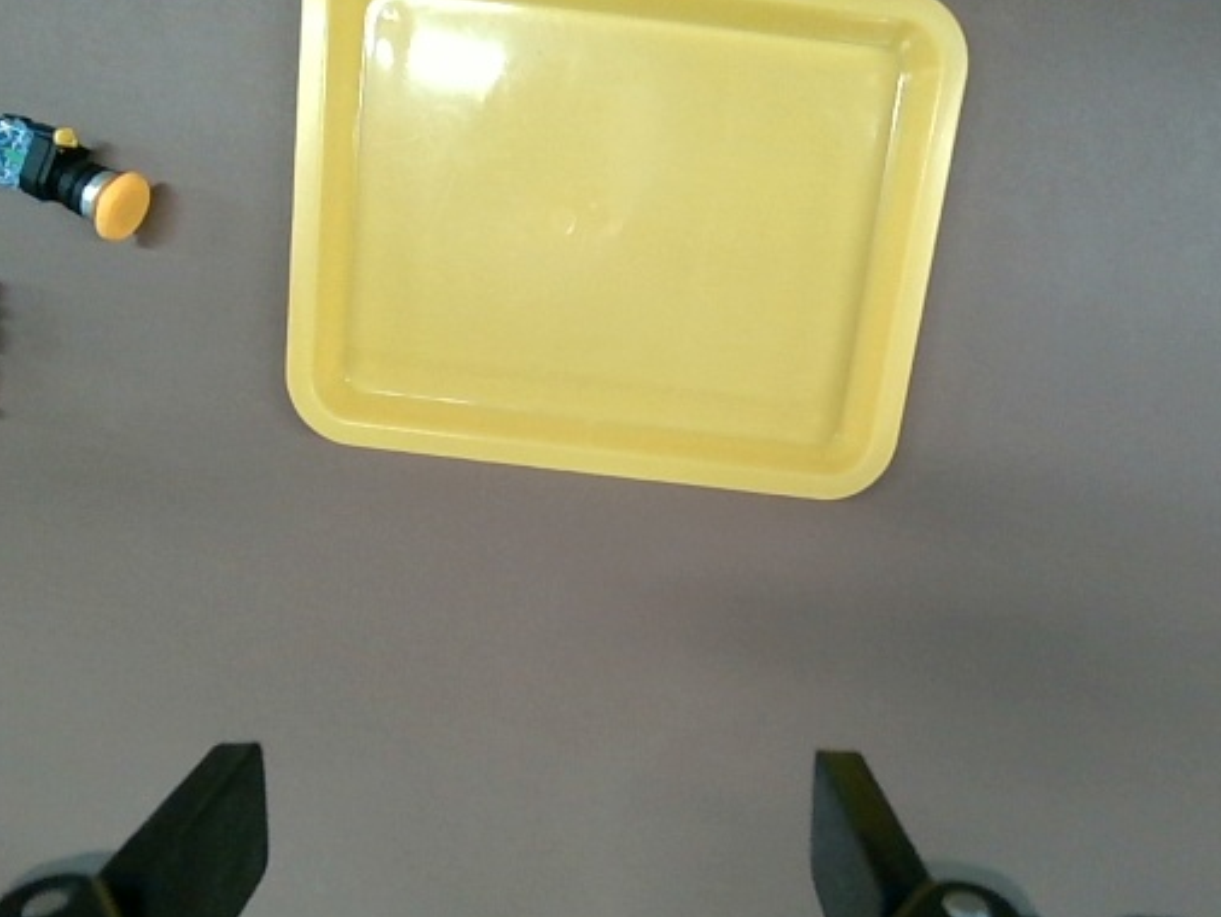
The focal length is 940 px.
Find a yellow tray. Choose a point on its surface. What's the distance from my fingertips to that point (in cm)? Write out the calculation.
Where the fingertips would meet: at (547, 771), depth ≈ 16.4 cm
Yellow tray: at (616, 215), depth ≈ 50.9 cm
Forward = object depth - fingertip depth = 50.9 - 16.4 = 34.5 cm
Right of the fingertips ≈ 1.5 cm
Down from the fingertips ≈ -17.7 cm
Straight-line distance = √(forward² + right² + down²) = √(34.5² + 1.5² + (-17.7)²) = 38.8 cm
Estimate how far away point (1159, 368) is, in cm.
52.4
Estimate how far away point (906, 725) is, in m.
0.57
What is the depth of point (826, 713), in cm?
57.3
